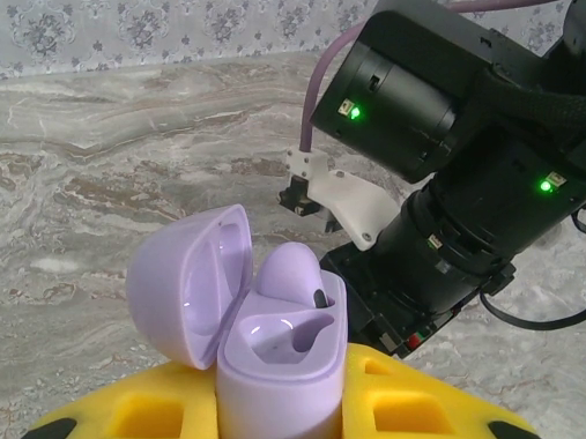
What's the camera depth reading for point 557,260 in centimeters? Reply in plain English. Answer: Point 557,260 appears at a camera distance of 49.2 cm.
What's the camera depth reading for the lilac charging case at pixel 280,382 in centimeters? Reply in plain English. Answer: The lilac charging case at pixel 280,382 appears at a camera distance of 6.4 cm.
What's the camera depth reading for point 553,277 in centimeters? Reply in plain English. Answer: Point 553,277 appears at a camera distance of 47.2 cm.
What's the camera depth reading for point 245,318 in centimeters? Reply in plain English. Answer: Point 245,318 appears at a camera distance of 7.9 cm.
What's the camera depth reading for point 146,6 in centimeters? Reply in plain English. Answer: Point 146,6 appears at a camera distance of 53.3 cm.
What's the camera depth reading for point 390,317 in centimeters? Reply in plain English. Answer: Point 390,317 appears at a camera distance of 24.2 cm.
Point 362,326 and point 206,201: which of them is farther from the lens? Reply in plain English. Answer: Between point 362,326 and point 206,201, the more distant from the lens is point 206,201.
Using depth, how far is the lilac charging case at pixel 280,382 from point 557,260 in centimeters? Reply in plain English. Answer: The lilac charging case at pixel 280,382 and point 557,260 are 51.3 cm apart.
